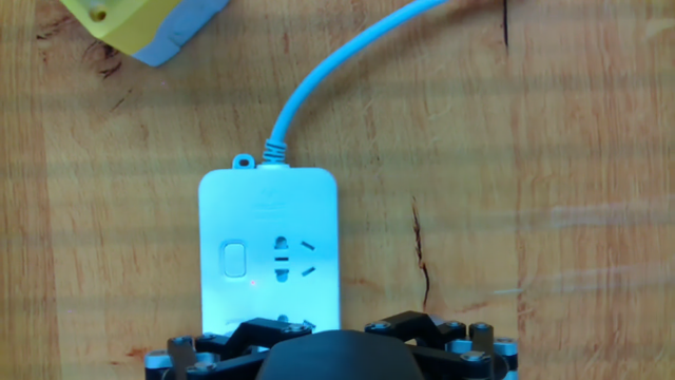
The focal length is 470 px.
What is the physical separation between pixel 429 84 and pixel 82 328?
253mm

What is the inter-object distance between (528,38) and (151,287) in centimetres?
26.7

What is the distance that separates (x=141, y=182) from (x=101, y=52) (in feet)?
0.259

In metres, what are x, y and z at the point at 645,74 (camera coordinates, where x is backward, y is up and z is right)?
(-0.280, 0.072, 0.179)

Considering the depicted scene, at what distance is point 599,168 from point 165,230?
261 mm

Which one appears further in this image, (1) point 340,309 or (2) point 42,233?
(2) point 42,233

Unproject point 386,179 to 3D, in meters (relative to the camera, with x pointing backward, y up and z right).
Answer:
(-0.283, 0.010, 0.027)

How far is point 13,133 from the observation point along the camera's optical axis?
0.282 meters

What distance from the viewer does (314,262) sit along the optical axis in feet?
0.836

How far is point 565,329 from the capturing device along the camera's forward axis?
0.289 metres

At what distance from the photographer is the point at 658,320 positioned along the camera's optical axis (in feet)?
0.946

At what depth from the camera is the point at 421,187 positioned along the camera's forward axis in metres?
0.284

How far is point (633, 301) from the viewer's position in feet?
0.944

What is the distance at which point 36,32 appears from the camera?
27.9 centimetres

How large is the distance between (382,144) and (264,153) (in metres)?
0.070

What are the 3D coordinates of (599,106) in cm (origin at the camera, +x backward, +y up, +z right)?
(-28.1, 5.3, 15.2)

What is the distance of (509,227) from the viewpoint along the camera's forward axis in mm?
285

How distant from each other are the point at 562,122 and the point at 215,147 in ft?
0.674

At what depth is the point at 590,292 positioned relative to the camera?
287 mm
